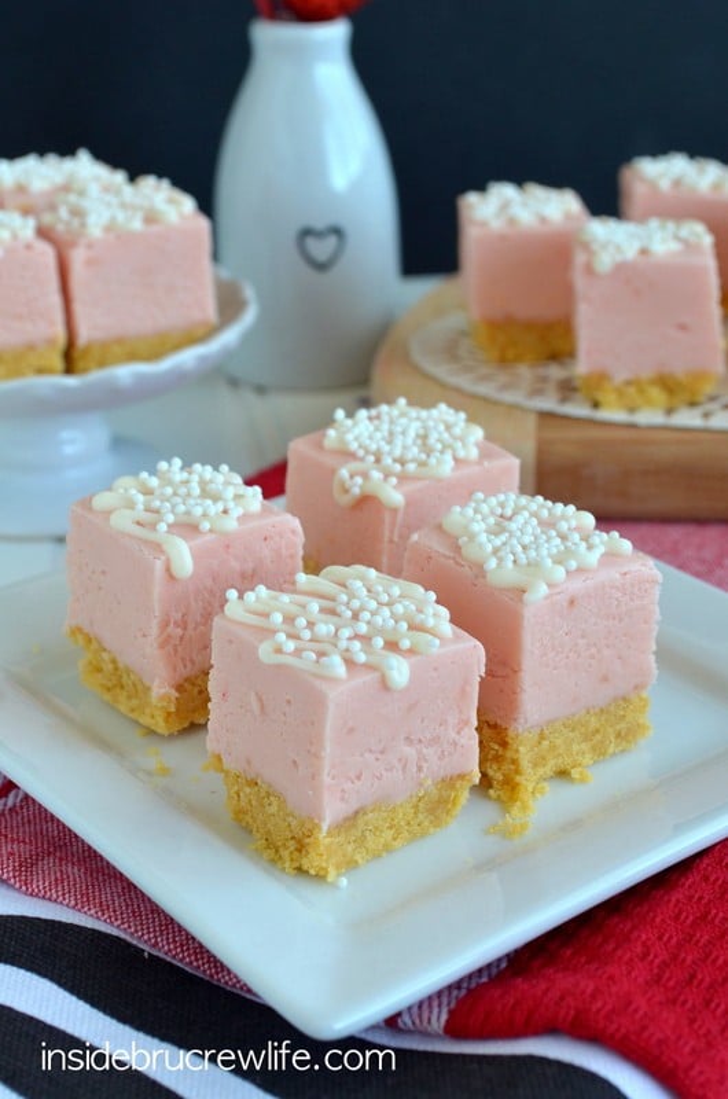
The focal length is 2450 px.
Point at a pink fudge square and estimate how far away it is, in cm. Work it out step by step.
Position in the image: (544, 636)
Edge pixels: (511, 493), (577, 779)
Size in pixels = sqrt((577 - 511)**2 + (779 - 493)**2) = 294 px
Real size ~ 4.3 cm
Distance = focal length * real size / size in pixels = 2450 * 4.3 / 294 = 35.8 cm
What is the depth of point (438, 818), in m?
0.351
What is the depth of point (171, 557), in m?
0.366
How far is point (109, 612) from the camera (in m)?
0.381
